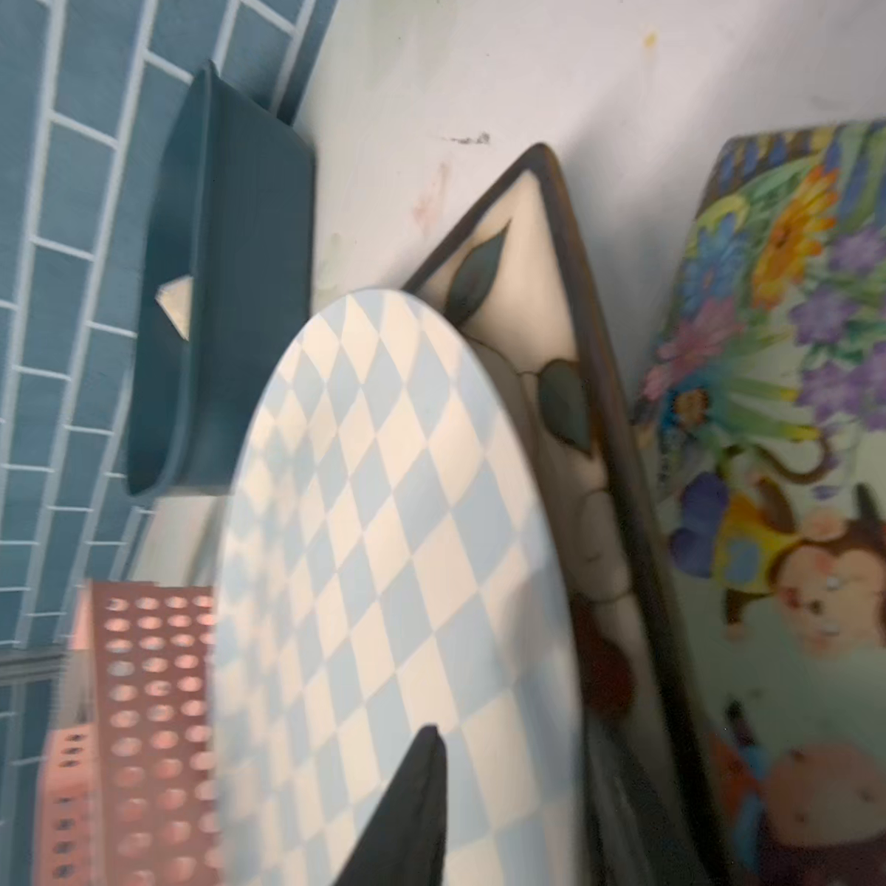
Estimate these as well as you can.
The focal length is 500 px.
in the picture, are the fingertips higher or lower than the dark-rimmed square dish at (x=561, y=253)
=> lower
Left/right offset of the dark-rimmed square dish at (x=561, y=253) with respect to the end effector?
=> 1.3 centimeters to the right
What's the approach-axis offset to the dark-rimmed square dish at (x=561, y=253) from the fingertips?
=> 6.5 centimeters
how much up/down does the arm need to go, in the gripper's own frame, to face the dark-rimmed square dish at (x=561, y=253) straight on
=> 7.6 centimeters up
